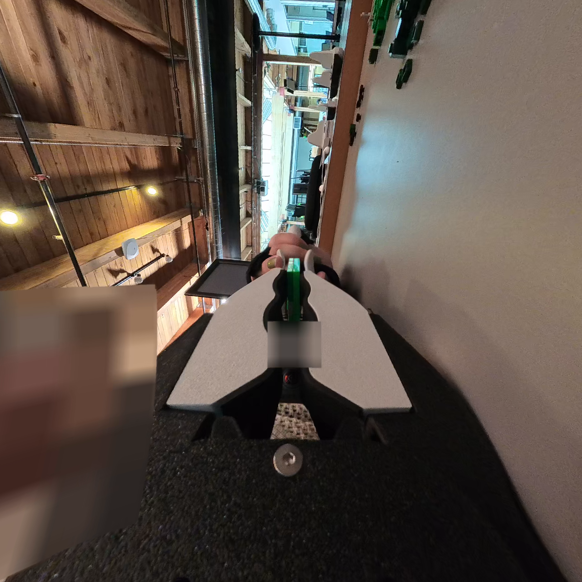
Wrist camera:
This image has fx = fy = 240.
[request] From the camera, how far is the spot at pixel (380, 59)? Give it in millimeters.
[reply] 242 millimetres.
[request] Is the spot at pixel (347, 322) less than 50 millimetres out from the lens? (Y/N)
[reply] N.
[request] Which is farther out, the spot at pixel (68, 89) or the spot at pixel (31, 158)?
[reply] The spot at pixel (68, 89).
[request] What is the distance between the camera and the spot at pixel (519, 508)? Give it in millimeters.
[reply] 49 millimetres.
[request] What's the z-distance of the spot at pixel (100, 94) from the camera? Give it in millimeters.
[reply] 2944 millimetres.
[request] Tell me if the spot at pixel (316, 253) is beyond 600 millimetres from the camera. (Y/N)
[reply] N.
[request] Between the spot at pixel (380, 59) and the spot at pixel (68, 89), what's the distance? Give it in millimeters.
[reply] 3884 millimetres.
